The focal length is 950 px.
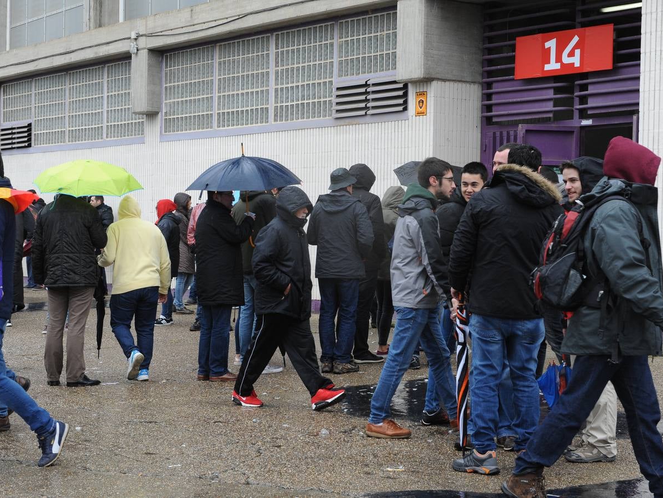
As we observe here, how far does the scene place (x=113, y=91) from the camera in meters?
19.3

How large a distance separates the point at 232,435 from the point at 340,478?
1350mm

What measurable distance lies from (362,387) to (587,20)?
6.37 m

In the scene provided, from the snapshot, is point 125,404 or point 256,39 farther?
point 256,39

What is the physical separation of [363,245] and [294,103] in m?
6.86

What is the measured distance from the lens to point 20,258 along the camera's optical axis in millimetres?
12570

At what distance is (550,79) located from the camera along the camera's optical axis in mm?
12744

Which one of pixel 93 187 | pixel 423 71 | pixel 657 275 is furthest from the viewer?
pixel 423 71

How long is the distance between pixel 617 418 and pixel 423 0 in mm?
7528

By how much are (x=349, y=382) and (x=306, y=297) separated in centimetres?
146

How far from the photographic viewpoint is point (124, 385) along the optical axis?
28.6 feet

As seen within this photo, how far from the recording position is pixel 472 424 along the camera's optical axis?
19.1 ft

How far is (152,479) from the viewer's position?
5.60 m

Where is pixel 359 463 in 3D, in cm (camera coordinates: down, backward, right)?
(134, -592, 18)

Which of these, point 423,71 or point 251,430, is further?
point 423,71

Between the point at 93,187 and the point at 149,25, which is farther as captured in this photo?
the point at 149,25

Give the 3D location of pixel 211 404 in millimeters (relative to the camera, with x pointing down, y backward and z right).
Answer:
(1280, -7822, -993)

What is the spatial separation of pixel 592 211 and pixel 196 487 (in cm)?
268

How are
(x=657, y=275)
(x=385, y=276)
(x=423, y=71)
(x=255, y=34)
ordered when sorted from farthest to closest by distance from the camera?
1. (x=255, y=34)
2. (x=423, y=71)
3. (x=385, y=276)
4. (x=657, y=275)

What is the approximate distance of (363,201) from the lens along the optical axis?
9.78 meters

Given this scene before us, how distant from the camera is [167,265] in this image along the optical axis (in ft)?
29.8

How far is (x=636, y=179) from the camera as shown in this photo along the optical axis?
499 centimetres

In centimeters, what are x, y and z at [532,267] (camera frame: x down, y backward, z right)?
(11, -566, 120)
